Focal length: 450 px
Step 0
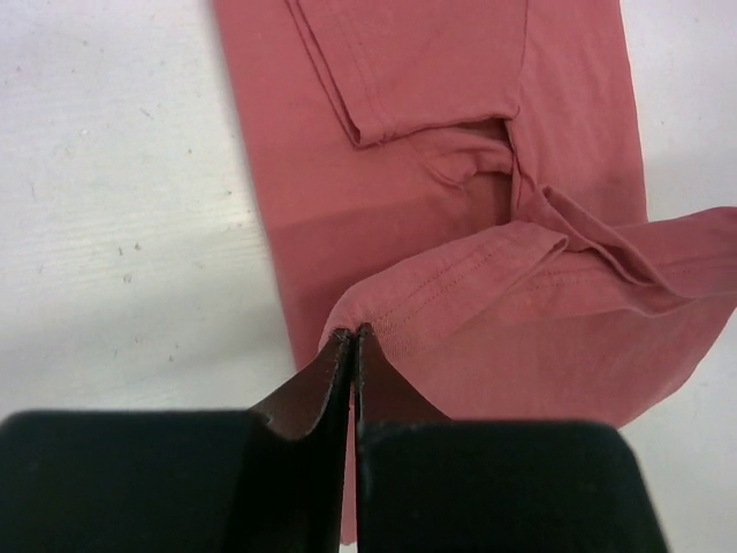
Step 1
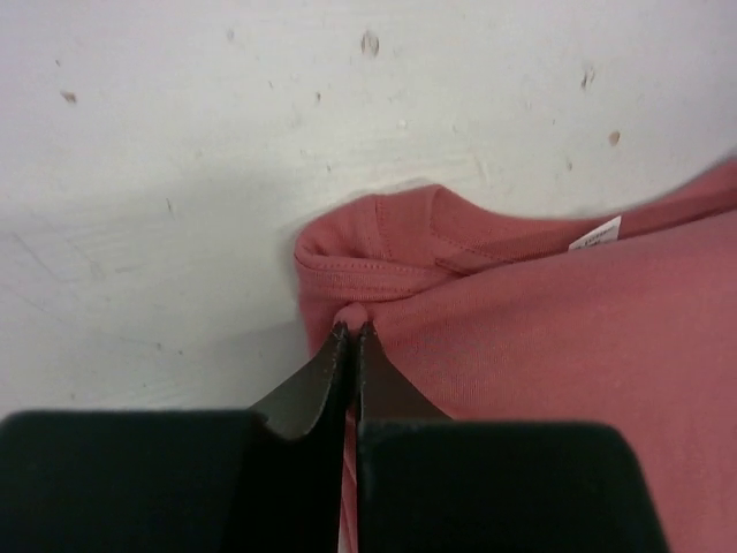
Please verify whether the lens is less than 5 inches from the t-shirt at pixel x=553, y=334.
no
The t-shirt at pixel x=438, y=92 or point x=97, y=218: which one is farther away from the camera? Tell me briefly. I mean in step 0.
That would be the t-shirt at pixel x=438, y=92.
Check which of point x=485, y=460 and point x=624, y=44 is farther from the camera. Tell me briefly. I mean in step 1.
I'd go with point x=624, y=44.
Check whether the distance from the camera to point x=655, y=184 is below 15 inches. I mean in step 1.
yes
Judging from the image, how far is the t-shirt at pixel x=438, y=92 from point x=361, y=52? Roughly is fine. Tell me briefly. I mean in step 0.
About 2 inches.
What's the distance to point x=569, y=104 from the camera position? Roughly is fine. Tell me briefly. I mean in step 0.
11 inches.
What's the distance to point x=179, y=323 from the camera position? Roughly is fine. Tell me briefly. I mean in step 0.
I'd estimate 9 inches.
